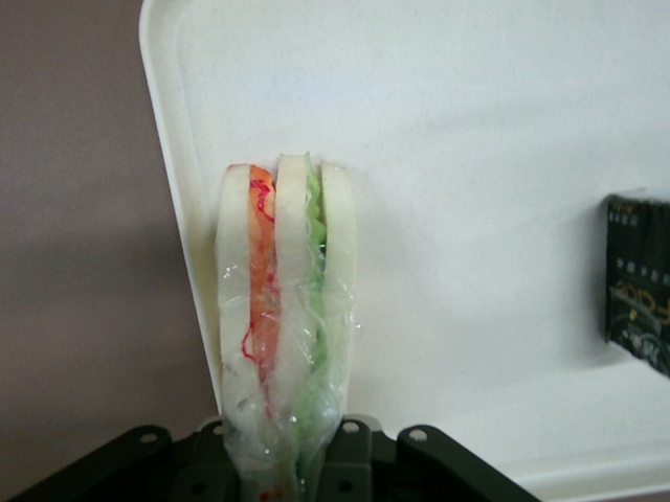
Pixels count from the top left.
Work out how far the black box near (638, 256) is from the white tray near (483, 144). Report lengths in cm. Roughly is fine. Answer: approximately 8 centimetres
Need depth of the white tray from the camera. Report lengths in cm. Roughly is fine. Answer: approximately 18 centimetres
